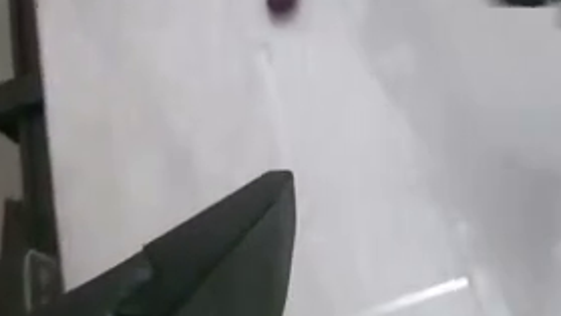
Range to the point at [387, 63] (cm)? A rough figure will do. It's 50 cm away.
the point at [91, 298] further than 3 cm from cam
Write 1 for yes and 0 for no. 1
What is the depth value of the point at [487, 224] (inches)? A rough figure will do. I'd say 18 in.
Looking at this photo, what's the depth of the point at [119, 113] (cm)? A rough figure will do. 50 cm.
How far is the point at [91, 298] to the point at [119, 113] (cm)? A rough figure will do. It's about 45 cm.
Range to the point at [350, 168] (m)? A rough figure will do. I'd estimate 0.47 m.
